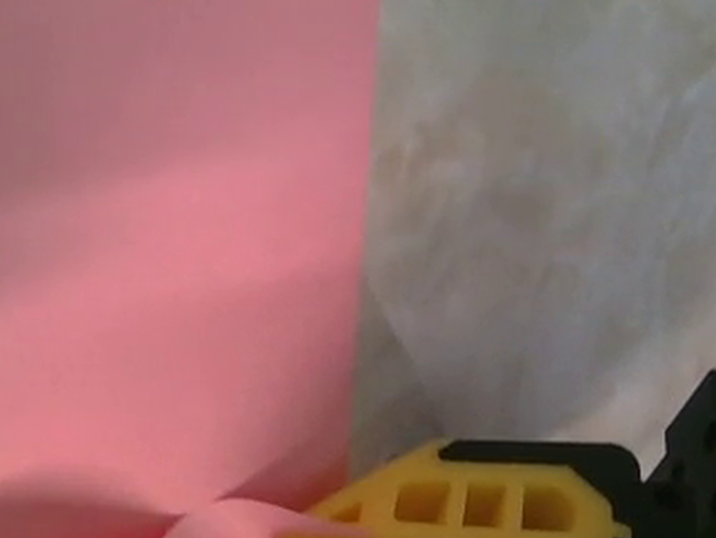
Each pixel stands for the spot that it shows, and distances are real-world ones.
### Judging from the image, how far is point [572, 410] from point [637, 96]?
3.5 in.

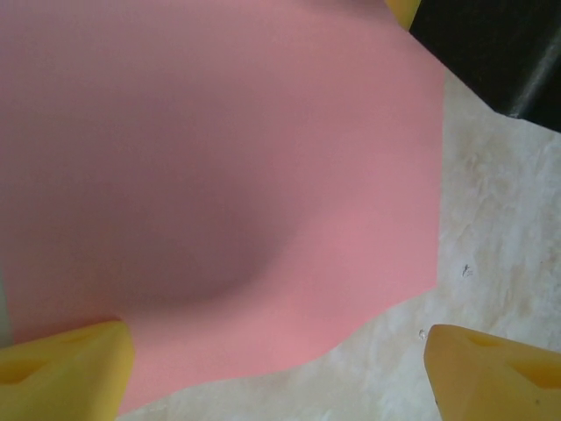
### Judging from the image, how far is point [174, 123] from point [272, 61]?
1.6 in.

